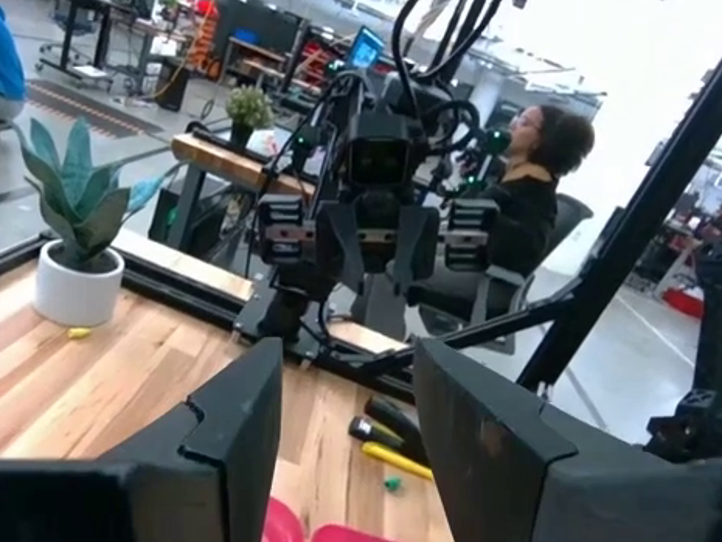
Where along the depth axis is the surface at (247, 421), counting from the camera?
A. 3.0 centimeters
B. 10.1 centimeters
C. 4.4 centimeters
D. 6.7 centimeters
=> D. 6.7 centimeters
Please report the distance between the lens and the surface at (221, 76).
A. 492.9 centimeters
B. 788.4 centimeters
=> A. 492.9 centimeters
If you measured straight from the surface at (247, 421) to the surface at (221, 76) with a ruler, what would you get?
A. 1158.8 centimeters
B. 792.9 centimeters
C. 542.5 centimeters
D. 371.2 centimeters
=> C. 542.5 centimeters
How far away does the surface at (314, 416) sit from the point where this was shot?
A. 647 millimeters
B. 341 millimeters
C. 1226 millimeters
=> A. 647 millimeters
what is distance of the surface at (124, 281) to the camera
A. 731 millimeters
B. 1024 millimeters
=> A. 731 millimeters
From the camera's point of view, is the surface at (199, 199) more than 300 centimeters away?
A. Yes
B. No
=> B. No
